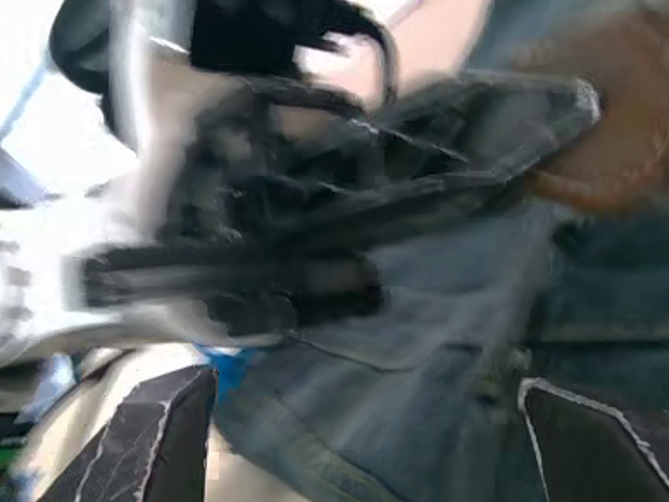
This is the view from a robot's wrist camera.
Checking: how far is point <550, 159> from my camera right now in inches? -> 4.5
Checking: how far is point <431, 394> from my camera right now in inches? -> 8.0
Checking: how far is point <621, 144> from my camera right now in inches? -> 4.4
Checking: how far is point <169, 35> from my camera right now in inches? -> 6.7
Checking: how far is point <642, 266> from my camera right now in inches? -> 6.8
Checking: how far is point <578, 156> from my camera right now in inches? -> 4.4
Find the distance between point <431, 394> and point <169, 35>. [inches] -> 4.9
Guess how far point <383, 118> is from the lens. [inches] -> 5.3
